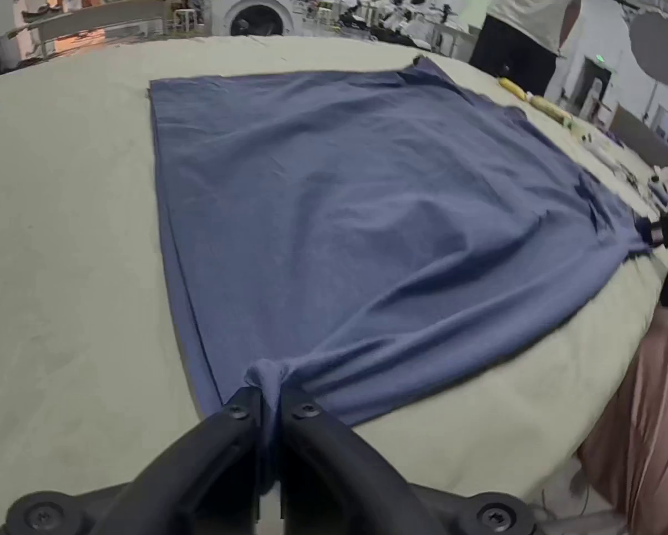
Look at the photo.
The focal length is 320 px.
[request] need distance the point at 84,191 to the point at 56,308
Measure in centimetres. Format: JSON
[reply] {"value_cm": 11.1}
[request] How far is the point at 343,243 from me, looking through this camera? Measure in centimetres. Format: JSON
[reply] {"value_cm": 21.2}
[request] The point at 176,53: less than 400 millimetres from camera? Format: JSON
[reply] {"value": false}
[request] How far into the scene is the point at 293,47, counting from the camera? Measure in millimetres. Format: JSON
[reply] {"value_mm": 669}
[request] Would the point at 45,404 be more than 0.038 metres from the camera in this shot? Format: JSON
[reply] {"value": true}
